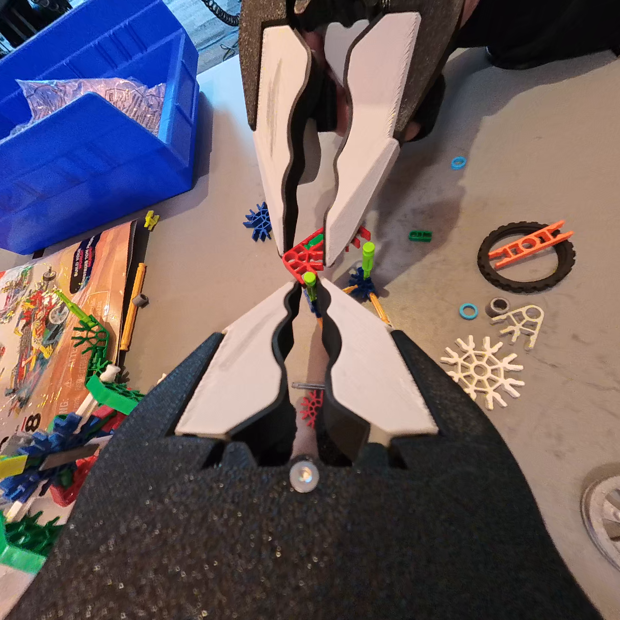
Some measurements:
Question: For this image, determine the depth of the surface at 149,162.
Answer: approximately 23.9 centimeters

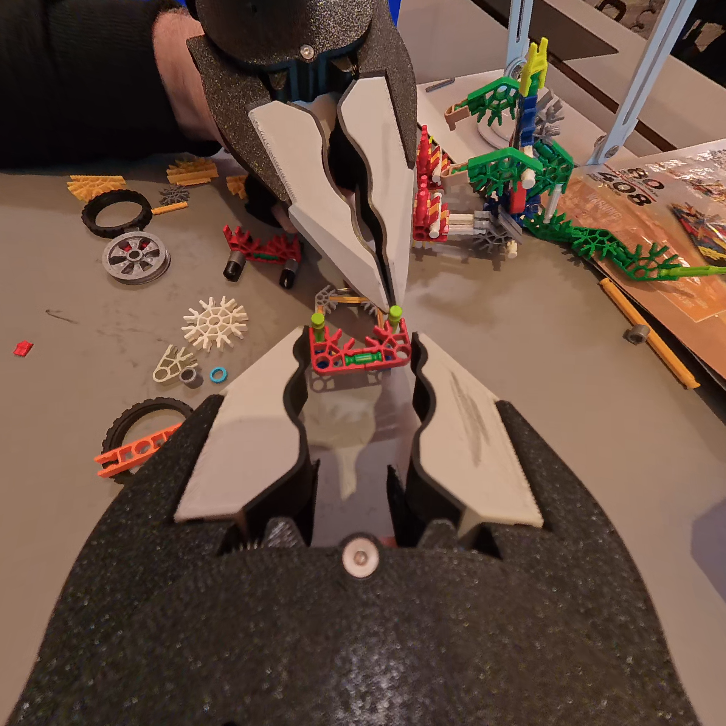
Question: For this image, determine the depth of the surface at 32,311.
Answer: approximately 18.9 centimeters

